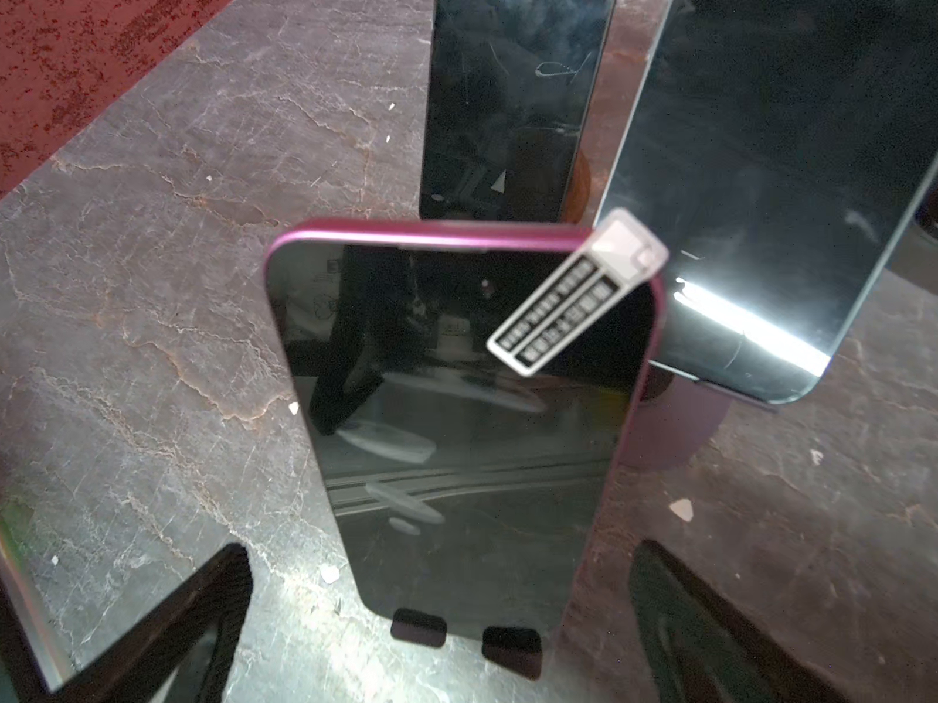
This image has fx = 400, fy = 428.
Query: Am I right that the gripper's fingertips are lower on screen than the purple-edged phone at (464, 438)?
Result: yes
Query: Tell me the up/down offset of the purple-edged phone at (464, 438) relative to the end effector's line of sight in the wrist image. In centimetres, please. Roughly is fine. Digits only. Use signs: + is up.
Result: 3
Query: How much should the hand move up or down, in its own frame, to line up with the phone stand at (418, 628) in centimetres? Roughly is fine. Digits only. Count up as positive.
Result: -7
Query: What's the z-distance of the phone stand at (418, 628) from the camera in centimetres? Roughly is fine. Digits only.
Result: 15
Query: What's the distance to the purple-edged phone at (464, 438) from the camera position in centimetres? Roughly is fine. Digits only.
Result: 9
